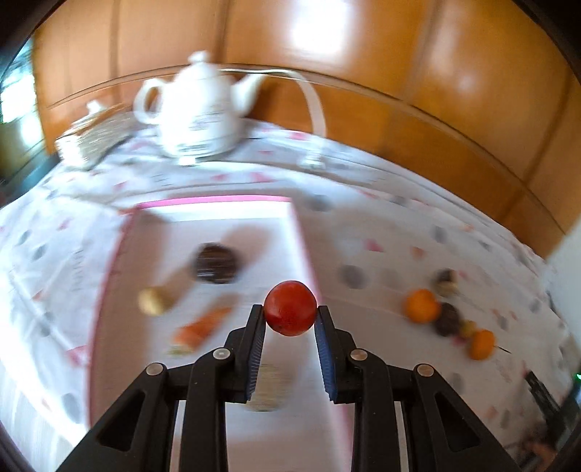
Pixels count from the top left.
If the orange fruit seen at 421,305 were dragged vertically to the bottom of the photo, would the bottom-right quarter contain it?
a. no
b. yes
b

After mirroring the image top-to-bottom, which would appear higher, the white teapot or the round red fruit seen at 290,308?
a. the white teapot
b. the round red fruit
b

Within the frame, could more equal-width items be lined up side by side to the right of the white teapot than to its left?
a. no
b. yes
b

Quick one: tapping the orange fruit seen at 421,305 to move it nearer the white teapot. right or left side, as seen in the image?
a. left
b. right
b

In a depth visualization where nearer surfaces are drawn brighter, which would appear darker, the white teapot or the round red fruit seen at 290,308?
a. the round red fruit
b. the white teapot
b

